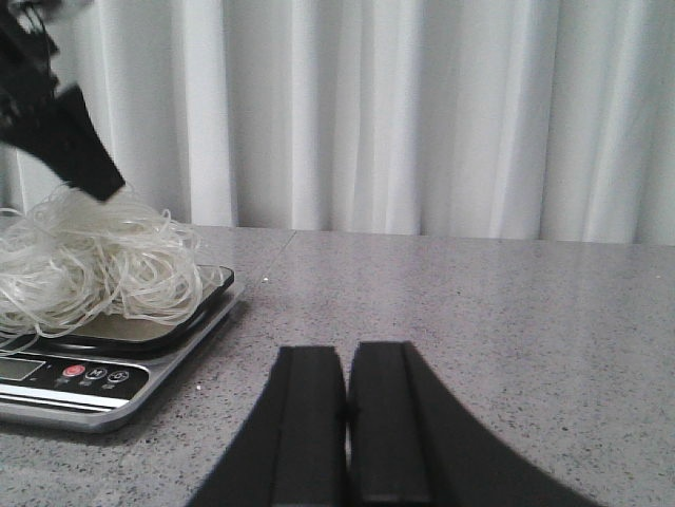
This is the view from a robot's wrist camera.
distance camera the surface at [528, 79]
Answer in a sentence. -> The camera sees the surface at [528, 79] at a depth of 64.8 cm.
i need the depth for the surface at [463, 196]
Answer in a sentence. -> The camera sees the surface at [463, 196] at a depth of 72.0 cm.
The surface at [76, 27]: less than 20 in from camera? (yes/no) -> no
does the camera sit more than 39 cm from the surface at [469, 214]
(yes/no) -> yes
